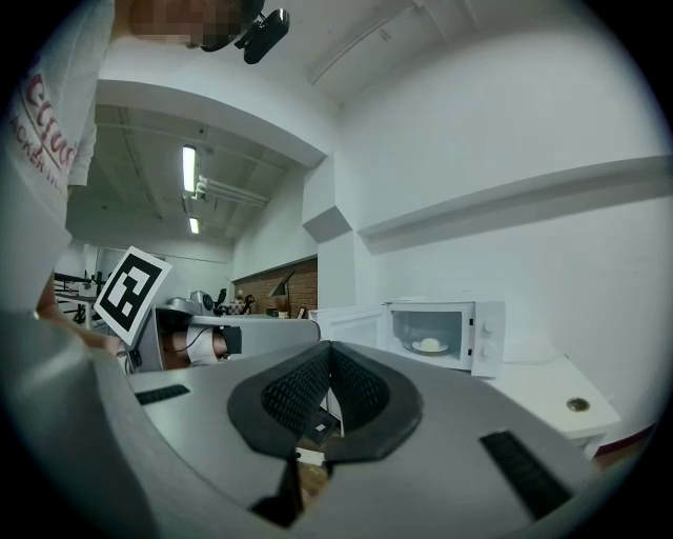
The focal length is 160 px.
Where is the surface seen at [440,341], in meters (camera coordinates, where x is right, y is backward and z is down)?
(0.453, -0.571, 0.328)

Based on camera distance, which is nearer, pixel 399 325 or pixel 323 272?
pixel 399 325

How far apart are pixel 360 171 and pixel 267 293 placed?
8.102ft

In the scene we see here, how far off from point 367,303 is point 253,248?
3017 mm

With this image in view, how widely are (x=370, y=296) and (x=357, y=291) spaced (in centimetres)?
13.8

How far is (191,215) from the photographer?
3.305 m

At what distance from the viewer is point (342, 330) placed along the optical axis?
0.486m

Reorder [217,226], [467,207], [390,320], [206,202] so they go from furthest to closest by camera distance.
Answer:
1. [217,226]
2. [206,202]
3. [467,207]
4. [390,320]

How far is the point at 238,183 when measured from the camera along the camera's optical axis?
297.9cm

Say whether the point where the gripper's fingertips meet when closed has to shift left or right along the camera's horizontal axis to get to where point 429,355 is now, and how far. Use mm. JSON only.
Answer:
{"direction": "right", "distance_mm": 375}

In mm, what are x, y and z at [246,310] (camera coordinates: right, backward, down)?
(-1778, -2910, 903)

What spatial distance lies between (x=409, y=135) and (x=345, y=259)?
0.965 m

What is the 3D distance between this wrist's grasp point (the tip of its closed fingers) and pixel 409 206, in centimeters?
90.7

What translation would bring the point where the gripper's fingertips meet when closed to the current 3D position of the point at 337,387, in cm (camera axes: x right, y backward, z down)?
(0.9, 1.1, 3.3)

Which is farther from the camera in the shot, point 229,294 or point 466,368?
point 229,294

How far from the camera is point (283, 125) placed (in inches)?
36.18

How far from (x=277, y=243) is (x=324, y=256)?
1.262 m

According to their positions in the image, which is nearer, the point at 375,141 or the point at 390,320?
the point at 390,320

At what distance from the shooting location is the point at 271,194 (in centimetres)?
287.7

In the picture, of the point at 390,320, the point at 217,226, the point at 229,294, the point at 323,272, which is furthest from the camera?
the point at 229,294

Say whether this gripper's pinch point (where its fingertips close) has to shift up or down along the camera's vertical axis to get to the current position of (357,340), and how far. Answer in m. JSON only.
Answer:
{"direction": "down", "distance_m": 0.215}

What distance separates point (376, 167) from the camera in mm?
1002

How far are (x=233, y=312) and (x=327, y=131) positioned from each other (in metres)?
3.771

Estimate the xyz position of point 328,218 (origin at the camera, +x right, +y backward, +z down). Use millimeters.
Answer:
(-43, -1111, -337)

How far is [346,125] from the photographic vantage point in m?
1.318

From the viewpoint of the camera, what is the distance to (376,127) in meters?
1.027

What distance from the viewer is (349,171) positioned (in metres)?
1.165
